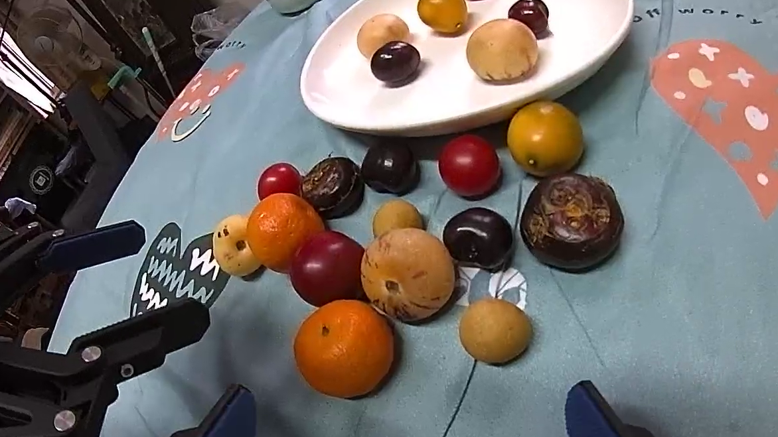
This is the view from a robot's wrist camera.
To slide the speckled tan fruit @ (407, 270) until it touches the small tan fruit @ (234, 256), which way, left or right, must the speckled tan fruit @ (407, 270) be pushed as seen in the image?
Left
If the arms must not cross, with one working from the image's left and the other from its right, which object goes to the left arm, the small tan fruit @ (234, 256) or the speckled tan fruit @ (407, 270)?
The small tan fruit
